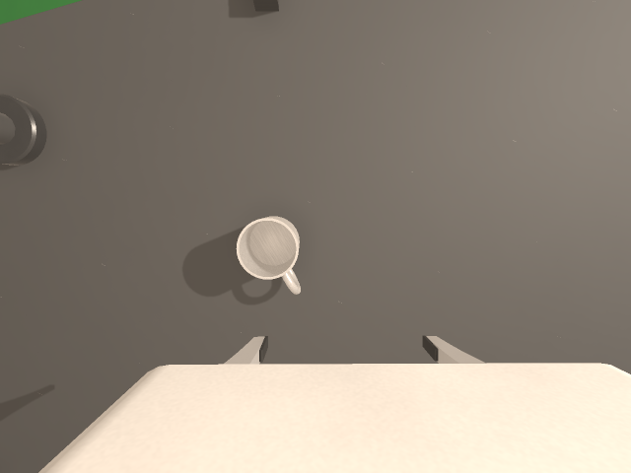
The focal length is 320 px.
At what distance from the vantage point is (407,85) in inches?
17.55

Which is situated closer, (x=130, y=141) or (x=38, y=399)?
(x=130, y=141)

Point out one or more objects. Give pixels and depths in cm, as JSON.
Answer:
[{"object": "mug", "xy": [270, 250], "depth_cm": 45.6}]

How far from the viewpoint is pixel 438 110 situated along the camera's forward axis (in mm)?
451

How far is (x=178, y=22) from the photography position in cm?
42.7

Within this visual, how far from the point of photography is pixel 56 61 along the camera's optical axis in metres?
0.43

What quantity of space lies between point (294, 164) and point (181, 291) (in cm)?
24.7

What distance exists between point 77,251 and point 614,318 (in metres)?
0.81

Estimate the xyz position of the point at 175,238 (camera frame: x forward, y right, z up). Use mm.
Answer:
(454, -201, -4)

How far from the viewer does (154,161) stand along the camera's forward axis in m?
0.44

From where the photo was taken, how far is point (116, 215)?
17.63 inches

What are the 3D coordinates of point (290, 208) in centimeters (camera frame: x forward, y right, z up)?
(45.6, -3.6, 4.1)

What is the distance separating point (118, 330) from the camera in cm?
46.3

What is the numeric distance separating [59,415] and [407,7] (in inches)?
30.60

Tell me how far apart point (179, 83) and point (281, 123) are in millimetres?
149

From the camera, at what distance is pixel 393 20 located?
1.434ft

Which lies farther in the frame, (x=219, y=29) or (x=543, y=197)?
(x=543, y=197)
